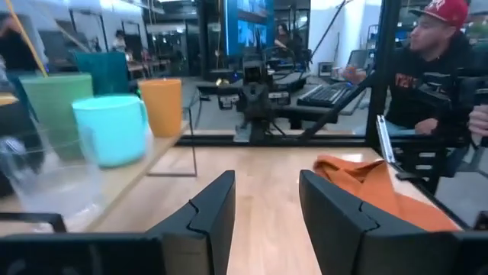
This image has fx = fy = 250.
Robot, how far forward along the gripper's axis is the light blue mug seen at (112, 114) from your fingertips? In meters, please. Round it. Tell me briefly. Still 0.21 meters.
Say whether the light blue mug seen at (112, 114) is left of the gripper. Yes or no? Yes.
How far are you from the cup seen at (55, 182)? Measure from the fingertips. In meters, please. Round it. Tell me briefly. 0.22 meters away.
